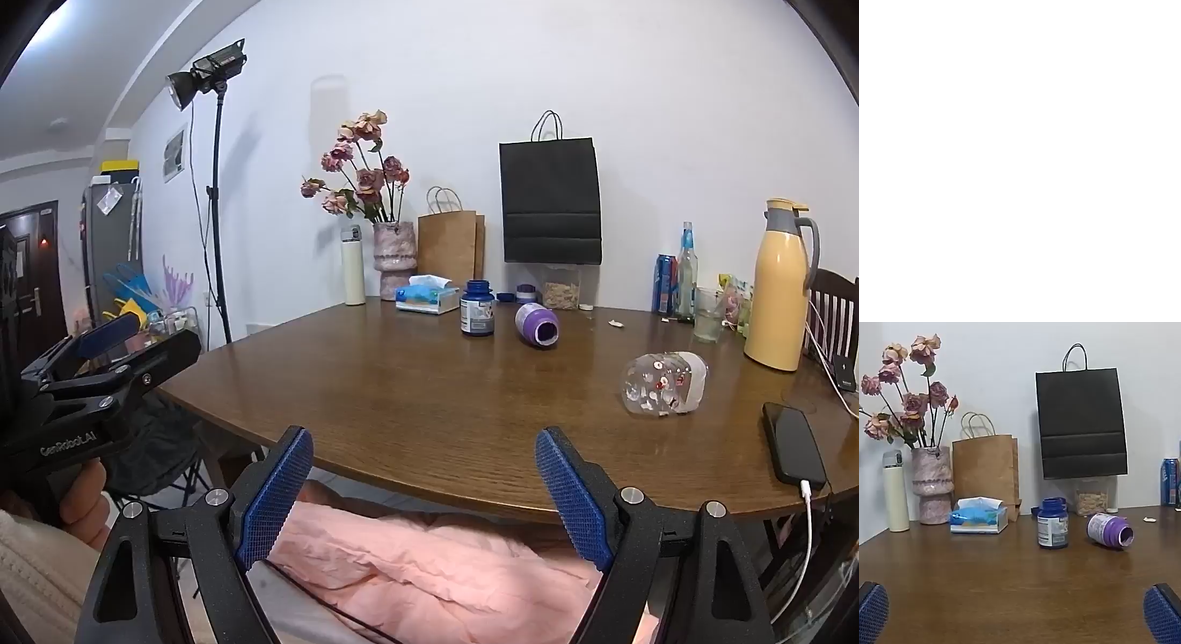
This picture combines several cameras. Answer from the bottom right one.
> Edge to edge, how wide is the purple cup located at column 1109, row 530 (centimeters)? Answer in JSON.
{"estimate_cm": 6.6}
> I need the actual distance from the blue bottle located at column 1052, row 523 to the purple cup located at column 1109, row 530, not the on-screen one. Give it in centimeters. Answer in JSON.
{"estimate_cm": 11.8}
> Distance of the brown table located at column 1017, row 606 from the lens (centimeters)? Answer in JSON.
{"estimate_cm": 38.9}
